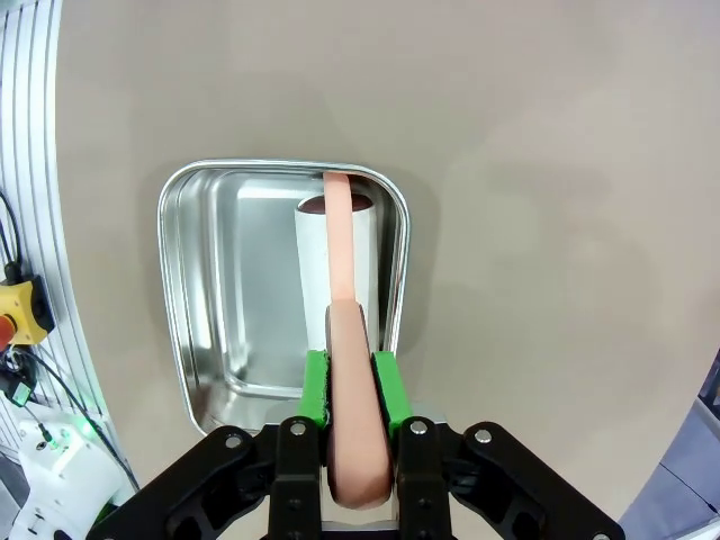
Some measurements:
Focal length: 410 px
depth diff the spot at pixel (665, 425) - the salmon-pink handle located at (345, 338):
0.178 m
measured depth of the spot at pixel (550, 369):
0.295 m
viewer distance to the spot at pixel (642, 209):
0.245 m
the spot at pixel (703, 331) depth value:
0.286 m
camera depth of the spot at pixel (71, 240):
0.252 m
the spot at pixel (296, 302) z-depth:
0.270 m
